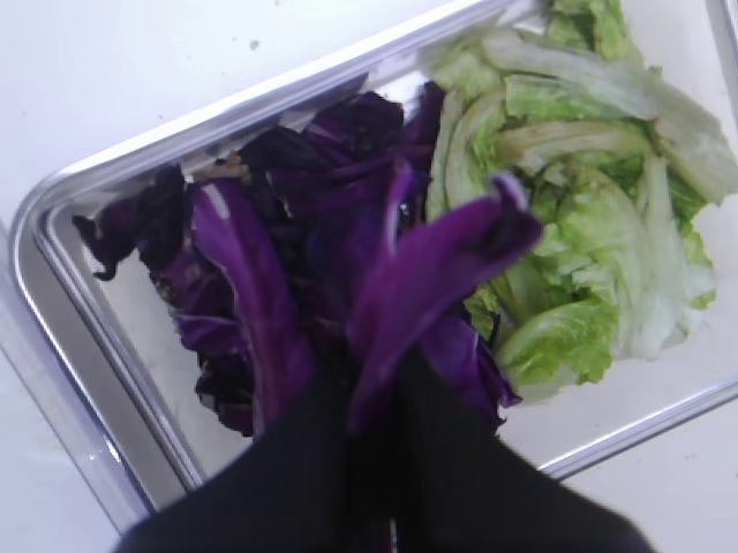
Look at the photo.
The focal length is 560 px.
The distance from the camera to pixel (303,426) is 82 mm.
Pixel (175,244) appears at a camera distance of 169 mm.
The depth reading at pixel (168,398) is 203 mm.
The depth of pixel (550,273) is 180 mm.
